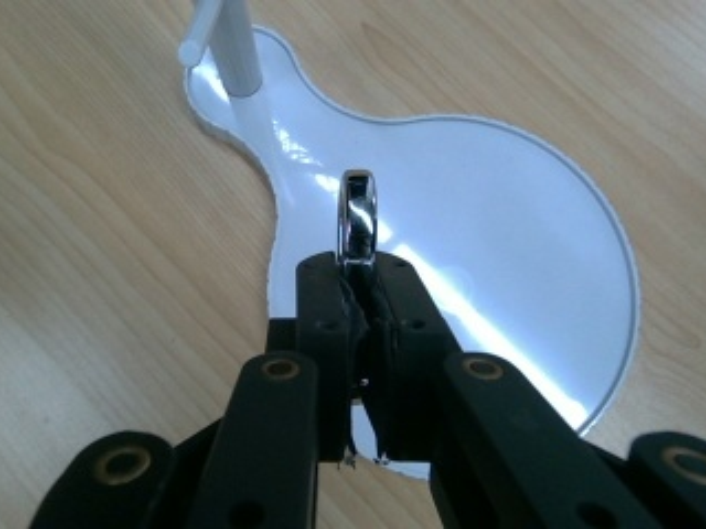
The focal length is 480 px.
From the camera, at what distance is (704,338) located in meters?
0.241

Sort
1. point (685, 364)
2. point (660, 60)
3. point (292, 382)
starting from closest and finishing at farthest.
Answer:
1. point (292, 382)
2. point (685, 364)
3. point (660, 60)

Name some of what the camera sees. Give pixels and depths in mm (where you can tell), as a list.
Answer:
- white post [230,49]: 198 mm
- small silver ring [358,217]

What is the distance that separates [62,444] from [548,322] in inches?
9.26

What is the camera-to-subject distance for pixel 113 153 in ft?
0.789

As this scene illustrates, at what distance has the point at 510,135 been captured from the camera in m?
0.240

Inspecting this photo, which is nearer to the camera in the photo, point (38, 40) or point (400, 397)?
point (400, 397)

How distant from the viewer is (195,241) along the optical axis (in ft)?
0.773

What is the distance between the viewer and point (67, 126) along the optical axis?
9.50 inches

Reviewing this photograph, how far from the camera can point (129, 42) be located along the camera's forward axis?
0.250 meters

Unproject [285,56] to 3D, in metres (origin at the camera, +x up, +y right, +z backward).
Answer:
(0.106, -0.034, -0.241)

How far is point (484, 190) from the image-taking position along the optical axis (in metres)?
0.235

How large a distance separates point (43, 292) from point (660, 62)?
0.339 m

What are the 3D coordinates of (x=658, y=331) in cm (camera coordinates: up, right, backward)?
(-3.2, 14.5, -24.1)

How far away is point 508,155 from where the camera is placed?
0.782 ft

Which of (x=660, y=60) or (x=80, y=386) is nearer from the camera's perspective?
(x=80, y=386)

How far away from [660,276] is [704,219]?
0.123 ft
